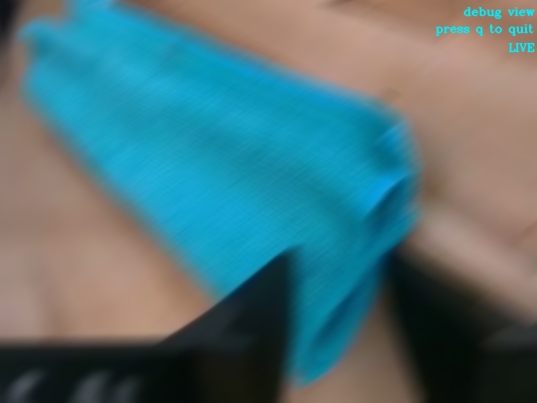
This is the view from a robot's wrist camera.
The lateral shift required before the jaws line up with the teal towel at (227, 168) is 0.040 m to the left.
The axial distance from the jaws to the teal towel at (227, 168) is 0.027 m.
